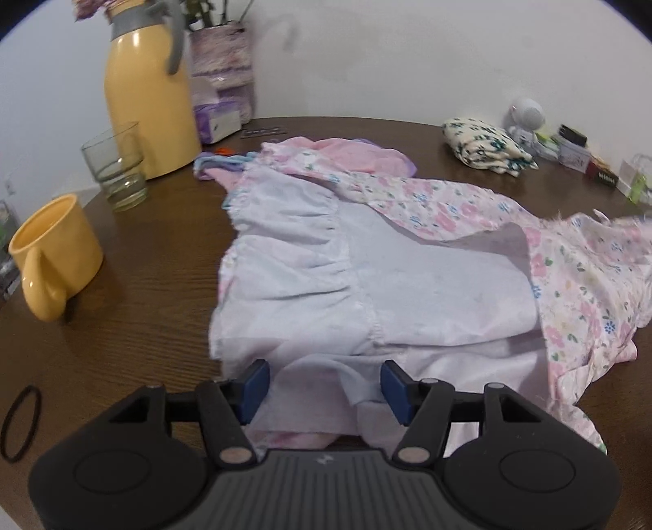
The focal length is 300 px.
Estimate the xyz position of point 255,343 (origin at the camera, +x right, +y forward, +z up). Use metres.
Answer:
(-0.039, 0.163, -0.027)

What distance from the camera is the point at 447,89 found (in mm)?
532

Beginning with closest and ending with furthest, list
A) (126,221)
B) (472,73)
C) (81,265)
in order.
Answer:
(81,265), (126,221), (472,73)

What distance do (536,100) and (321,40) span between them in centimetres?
52.9

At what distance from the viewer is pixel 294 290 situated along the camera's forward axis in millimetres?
190

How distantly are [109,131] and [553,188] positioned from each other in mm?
726

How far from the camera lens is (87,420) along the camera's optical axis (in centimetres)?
14.9

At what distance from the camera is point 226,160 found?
377 millimetres

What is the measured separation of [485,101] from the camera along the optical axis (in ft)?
1.738

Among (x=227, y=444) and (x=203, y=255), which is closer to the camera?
(x=227, y=444)

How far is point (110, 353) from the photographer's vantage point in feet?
0.616

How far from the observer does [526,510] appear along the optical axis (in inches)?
1.43

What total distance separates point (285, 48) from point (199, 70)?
0.653 feet

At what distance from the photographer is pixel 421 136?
0.513m

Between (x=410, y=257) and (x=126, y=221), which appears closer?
(x=410, y=257)

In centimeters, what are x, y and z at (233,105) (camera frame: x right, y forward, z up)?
(-18.0, 48.8, 36.7)

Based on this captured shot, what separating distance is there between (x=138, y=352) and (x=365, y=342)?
0.163 metres

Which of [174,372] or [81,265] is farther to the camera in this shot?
[81,265]

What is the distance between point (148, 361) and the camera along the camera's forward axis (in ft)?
0.609

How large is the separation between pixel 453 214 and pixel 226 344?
0.794 ft

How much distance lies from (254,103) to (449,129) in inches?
17.89

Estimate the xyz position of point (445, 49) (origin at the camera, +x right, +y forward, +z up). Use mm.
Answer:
(261, 461, 533)

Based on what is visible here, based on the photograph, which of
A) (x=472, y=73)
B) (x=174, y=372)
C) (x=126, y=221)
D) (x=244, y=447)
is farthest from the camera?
(x=472, y=73)
